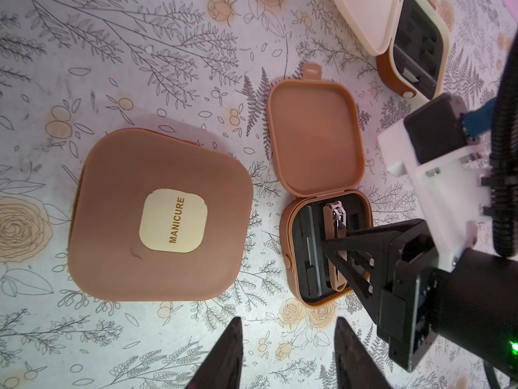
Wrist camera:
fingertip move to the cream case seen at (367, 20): Right by 7.7cm / up by 14.1cm / forward by 21.0cm
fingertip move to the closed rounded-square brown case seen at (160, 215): Left by 8.8cm / up by 1.4cm / forward by 6.4cm
